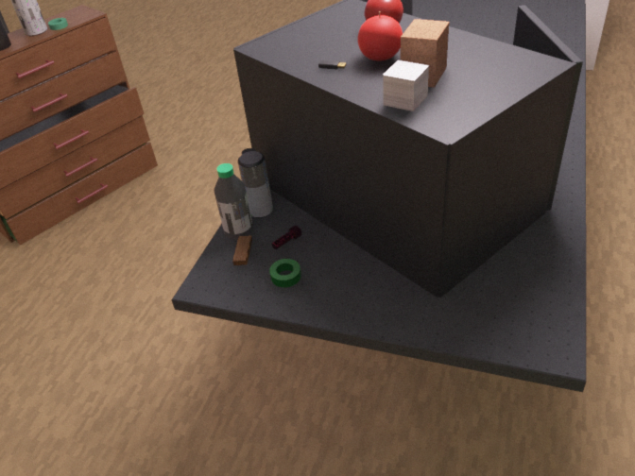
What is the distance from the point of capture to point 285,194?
1272 mm

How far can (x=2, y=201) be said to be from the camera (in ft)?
6.923

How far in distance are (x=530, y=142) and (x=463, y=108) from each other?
162 mm

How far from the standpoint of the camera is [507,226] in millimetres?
1087

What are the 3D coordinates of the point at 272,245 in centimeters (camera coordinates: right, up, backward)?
(-8.6, -1.4, -115.7)

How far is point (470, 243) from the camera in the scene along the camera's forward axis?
1016 millimetres

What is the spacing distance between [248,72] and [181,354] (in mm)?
970

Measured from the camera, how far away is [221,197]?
113.1 centimetres

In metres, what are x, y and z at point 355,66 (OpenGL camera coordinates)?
(0.065, 0.294, -1.039)

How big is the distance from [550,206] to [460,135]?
1.363ft

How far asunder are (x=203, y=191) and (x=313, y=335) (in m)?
1.494

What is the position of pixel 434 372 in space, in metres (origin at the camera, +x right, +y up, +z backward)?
(0.320, -0.370, -1.673)

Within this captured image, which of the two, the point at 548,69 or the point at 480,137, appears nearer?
the point at 480,137

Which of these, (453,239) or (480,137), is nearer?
(480,137)

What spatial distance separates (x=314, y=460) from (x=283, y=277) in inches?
25.49

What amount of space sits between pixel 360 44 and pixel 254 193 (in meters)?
0.354

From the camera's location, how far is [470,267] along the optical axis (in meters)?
1.061

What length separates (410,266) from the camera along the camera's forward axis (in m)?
1.053

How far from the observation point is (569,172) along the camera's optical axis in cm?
126.8

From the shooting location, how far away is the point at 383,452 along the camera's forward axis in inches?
59.34
